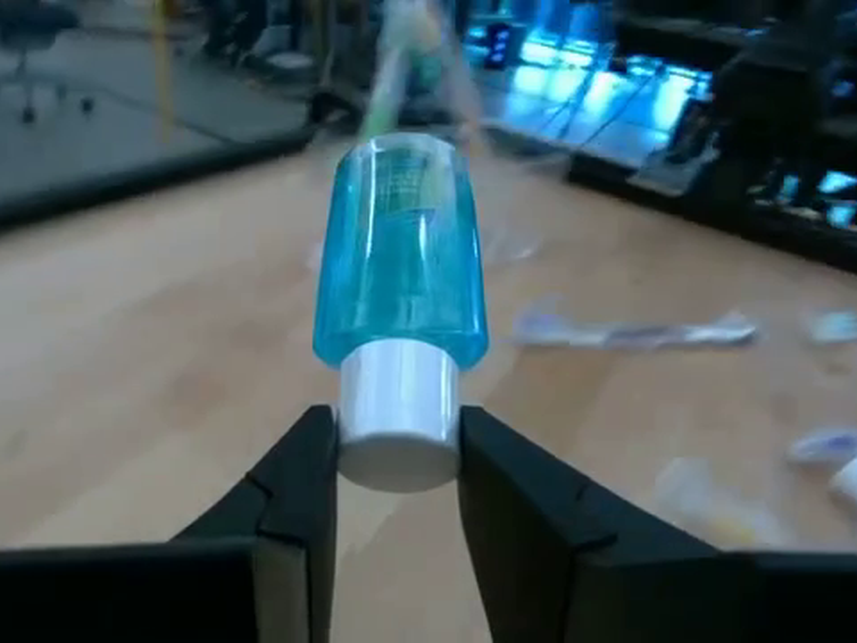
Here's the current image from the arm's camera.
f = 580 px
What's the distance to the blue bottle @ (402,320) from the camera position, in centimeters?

Around 10.4 centimeters.

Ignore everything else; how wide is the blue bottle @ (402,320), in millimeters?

Roughly 33 millimeters.

